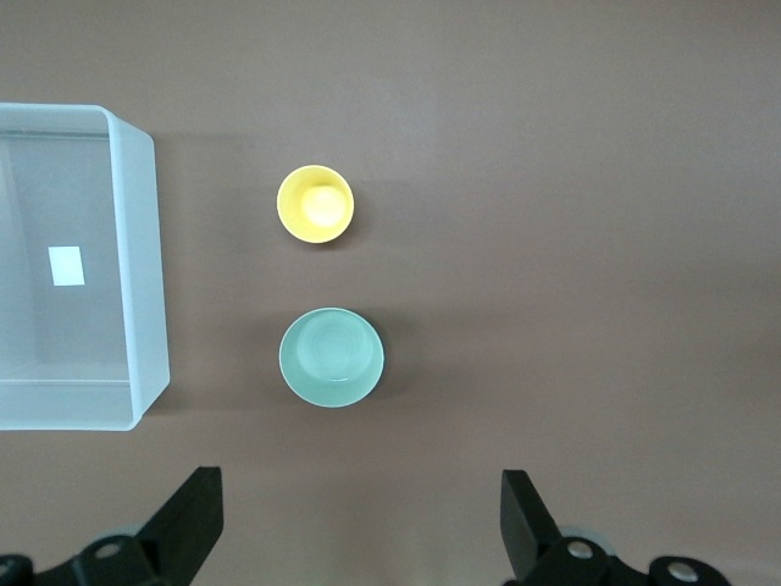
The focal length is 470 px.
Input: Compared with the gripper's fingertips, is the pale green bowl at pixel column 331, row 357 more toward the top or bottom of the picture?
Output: top
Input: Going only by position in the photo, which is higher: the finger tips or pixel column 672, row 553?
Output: the finger tips
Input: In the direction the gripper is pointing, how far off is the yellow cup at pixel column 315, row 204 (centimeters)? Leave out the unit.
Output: 39.4
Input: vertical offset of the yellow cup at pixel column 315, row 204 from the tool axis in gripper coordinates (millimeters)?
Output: up 136
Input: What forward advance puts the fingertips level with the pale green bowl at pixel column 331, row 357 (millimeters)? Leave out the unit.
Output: 425
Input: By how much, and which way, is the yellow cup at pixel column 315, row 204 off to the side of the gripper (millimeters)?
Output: left 81
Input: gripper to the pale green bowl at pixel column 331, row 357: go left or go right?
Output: left
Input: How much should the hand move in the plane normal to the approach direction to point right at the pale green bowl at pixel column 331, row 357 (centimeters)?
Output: left 6.9 / down 4.9
